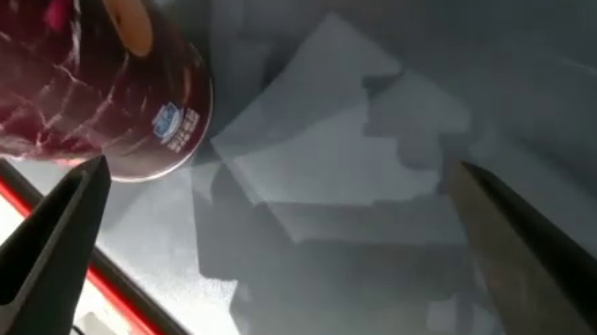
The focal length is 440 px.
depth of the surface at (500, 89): 201 millimetres.
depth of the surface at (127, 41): 113 millimetres.
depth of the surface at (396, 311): 185 millimetres.
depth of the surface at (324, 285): 187 millimetres.
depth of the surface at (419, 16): 206 millimetres.
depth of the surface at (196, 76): 173 millimetres.
